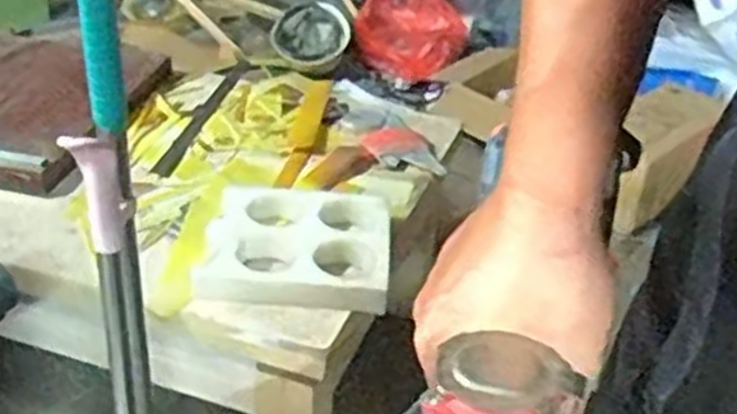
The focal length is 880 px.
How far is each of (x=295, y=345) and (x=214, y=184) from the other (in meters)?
0.355

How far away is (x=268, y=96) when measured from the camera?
1603 millimetres

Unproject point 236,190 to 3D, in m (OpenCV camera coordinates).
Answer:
(-0.193, -0.024, 1.264)

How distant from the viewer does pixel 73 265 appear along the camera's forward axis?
113.0 cm

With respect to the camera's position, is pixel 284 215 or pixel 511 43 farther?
pixel 511 43

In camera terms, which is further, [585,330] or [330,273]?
[330,273]

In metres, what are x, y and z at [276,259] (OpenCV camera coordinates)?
(-0.122, 0.069, 1.136)

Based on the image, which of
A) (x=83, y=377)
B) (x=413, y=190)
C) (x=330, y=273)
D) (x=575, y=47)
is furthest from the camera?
(x=83, y=377)

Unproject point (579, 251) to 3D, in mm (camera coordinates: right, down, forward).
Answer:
(92, 20, 396)

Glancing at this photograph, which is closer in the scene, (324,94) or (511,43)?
(324,94)

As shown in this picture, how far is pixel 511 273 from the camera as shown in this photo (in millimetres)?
402

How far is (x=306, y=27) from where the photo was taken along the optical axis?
2.702 meters

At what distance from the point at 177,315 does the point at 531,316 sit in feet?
2.416

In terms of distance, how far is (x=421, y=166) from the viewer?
141.4 cm

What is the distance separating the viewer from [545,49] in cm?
38.9

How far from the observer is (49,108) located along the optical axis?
55.72 inches

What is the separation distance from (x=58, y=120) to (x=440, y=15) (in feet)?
5.020

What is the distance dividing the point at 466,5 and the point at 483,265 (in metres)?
2.531

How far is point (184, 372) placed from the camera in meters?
1.159

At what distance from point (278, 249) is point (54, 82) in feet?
2.051

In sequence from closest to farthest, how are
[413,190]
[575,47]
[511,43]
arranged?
[575,47] → [413,190] → [511,43]

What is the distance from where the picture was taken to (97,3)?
21.72 inches

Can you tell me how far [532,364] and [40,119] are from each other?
3.920 ft
